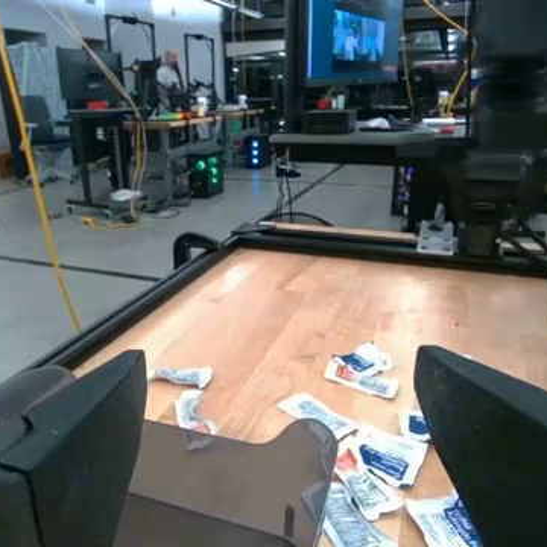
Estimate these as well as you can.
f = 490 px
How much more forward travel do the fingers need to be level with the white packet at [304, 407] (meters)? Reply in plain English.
In the gripper's forward direction, the gap from the tips to the white packet at [304, 407] measures 0.241 meters.
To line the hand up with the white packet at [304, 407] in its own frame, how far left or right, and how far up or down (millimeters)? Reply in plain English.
The sideways and vertical offset from the gripper's axis to the white packet at [304, 407] is 47 millimeters to the right and 178 millimeters down.
